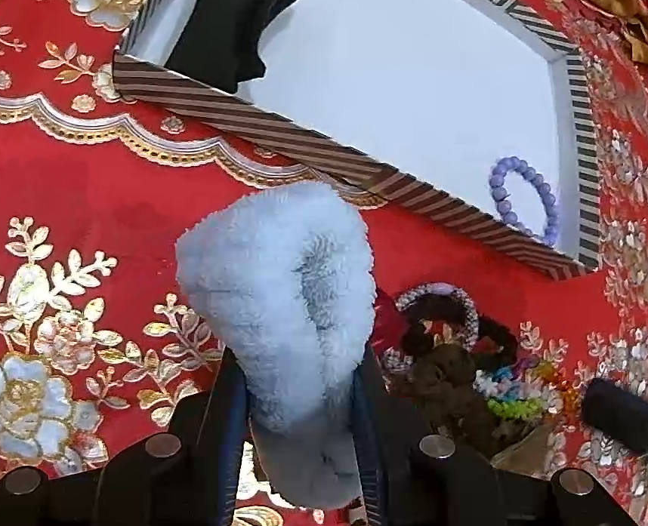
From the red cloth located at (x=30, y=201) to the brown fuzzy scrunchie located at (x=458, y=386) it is 0.245 m.
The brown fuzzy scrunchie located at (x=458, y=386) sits 0.250 m from the camera.
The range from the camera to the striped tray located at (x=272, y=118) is 0.212 m.
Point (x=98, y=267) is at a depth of 0.199 m.
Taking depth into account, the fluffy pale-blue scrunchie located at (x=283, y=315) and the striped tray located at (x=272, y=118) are 0.141 m apart.
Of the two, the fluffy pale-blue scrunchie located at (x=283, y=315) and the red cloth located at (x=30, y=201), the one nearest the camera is the fluffy pale-blue scrunchie.
